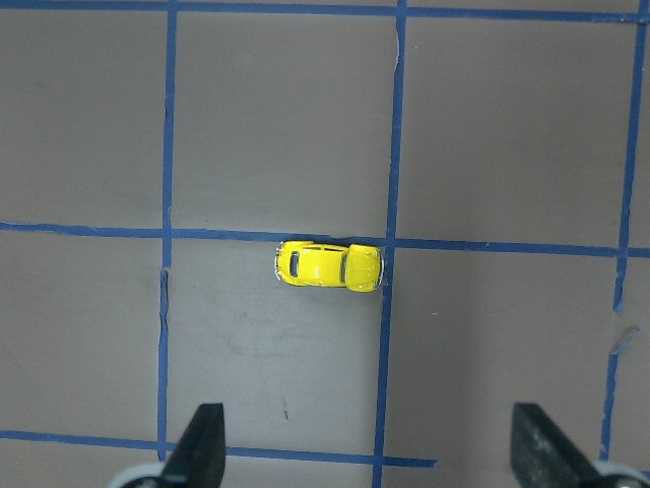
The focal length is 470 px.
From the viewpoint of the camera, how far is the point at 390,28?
48.6cm

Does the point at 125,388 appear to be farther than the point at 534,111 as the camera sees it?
Yes

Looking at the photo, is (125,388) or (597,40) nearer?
(597,40)

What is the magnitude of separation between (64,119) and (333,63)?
0.295 m

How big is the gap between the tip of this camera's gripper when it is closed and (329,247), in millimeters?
323

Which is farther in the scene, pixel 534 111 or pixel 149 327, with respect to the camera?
pixel 149 327

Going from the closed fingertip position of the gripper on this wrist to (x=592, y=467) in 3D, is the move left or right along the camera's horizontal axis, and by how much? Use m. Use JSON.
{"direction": "right", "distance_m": 0.051}

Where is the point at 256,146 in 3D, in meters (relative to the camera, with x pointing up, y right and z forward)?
(0.105, -0.076, 0.500)

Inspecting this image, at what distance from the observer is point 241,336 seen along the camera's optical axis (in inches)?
20.21

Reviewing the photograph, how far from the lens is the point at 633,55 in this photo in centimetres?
47.7

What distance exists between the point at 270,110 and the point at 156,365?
30.4 cm

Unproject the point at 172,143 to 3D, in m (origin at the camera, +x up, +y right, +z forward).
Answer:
(0.109, -0.166, 0.503)

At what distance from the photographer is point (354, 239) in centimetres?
50.3

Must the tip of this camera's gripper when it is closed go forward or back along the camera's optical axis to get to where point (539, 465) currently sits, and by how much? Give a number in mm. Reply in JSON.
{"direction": "back", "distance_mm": 35}

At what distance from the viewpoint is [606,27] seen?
1.564ft

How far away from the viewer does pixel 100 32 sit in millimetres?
498

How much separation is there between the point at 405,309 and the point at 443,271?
5.7cm

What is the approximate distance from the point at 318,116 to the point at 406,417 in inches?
13.23

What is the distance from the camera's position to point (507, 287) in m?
0.498

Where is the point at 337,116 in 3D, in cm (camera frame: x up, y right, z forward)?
(13.6, 1.0, 49.4)

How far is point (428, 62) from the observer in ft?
1.597

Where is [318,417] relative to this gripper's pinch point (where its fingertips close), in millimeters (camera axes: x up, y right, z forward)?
(-130, -23, 355)

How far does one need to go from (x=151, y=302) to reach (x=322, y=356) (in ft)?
0.641

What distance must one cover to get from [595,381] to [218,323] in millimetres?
408

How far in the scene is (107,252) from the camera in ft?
1.684
